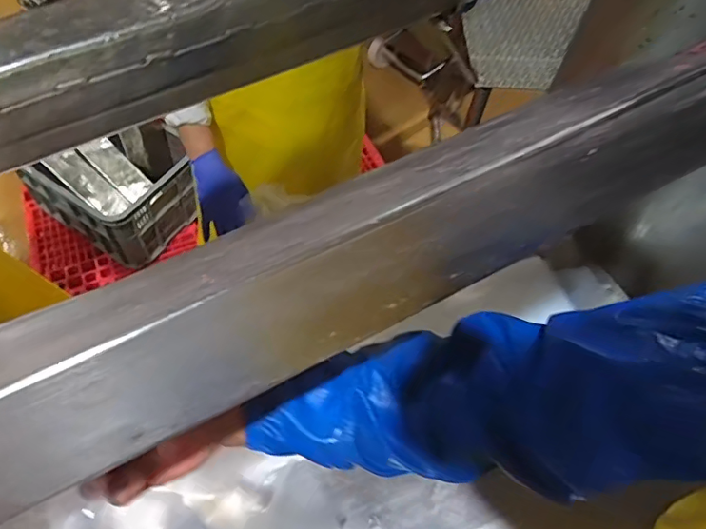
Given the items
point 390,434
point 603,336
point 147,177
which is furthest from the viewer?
point 147,177

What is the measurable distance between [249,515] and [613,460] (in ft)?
1.77

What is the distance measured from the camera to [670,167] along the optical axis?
423 millimetres

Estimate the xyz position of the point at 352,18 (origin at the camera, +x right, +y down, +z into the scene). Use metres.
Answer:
(-0.004, -0.241, 0.527)

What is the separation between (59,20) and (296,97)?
49.6 cm

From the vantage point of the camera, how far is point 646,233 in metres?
0.93

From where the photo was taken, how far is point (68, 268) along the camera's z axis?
4.893ft

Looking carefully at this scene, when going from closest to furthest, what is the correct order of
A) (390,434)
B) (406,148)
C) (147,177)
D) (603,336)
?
(603,336), (390,434), (147,177), (406,148)

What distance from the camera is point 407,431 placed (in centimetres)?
42.4

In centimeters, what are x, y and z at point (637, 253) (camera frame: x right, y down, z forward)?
(46.2, -1.9, 96.2)

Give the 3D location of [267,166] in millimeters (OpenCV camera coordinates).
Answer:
(-165, -186, 989)

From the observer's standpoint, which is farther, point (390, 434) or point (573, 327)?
point (390, 434)

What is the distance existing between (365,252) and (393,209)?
0.03m

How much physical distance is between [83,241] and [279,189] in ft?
3.17

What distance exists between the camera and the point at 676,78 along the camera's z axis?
40.0cm

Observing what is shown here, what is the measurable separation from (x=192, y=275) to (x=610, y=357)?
25.3 cm

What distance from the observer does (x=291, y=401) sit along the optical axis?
1.403 ft

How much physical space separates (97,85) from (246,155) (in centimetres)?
54.7

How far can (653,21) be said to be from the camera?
2.078 ft

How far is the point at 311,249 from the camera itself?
1.022ft

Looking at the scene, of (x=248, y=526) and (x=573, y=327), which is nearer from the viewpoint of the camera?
(x=573, y=327)

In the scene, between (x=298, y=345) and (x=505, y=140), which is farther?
(x=505, y=140)

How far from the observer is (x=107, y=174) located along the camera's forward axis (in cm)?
145.5
